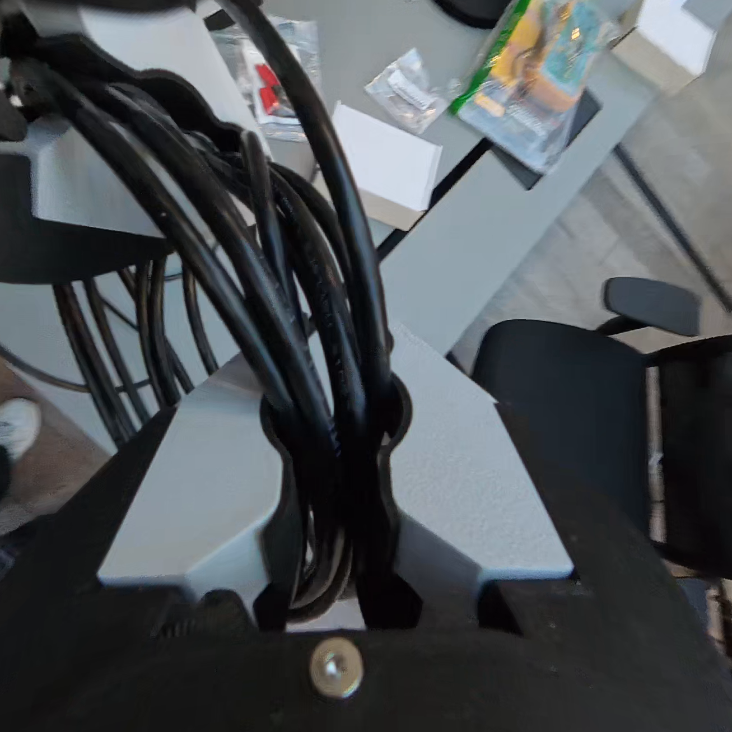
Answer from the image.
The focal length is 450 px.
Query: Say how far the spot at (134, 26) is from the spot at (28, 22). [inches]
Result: about 0.9 inches
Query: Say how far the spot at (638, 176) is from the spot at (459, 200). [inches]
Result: about 63.6 inches
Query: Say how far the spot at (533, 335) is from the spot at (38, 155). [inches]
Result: about 39.4 inches
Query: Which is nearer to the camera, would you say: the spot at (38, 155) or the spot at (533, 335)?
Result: the spot at (38, 155)
